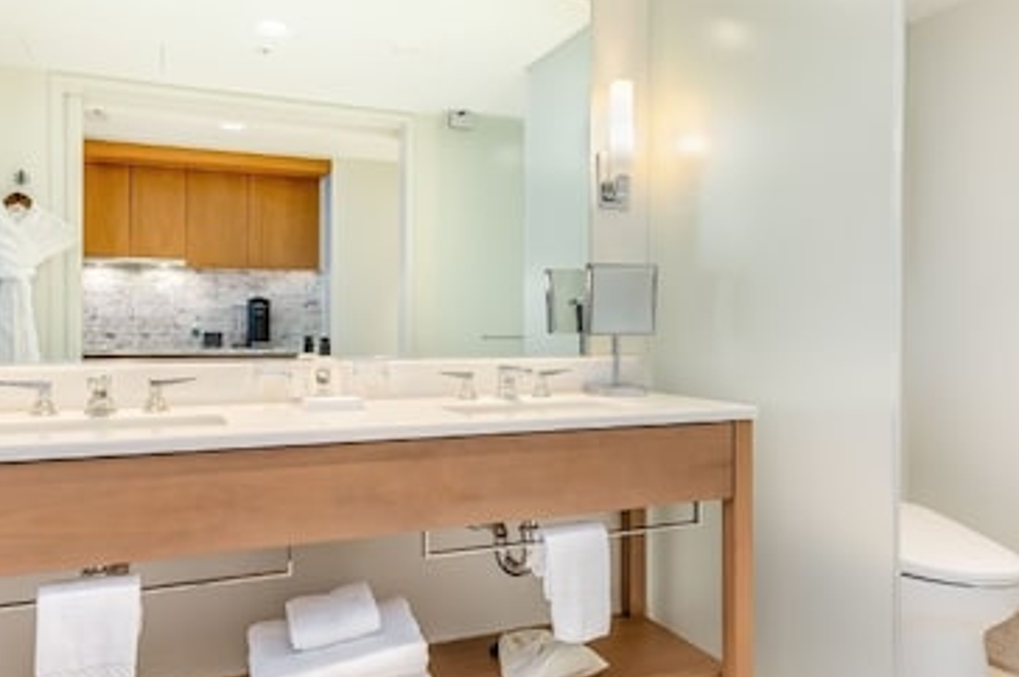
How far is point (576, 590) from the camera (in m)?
1.840
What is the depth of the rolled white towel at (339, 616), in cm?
178.4
